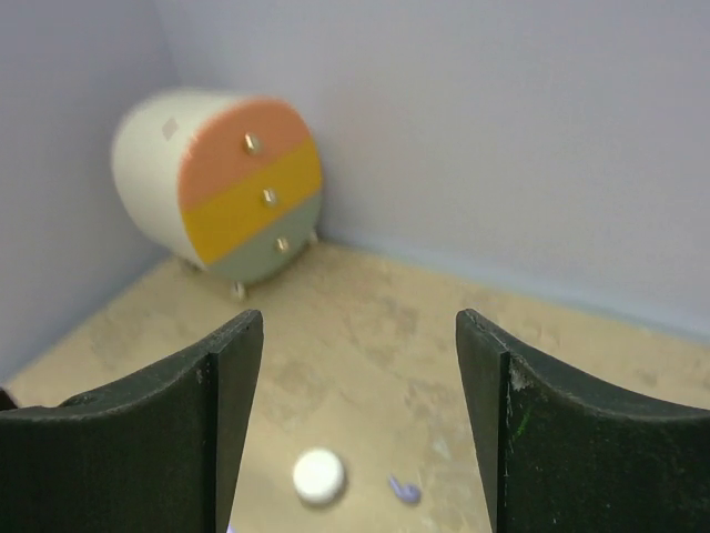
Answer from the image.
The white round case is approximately 5 cm in width.
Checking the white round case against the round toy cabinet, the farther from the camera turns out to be the round toy cabinet.
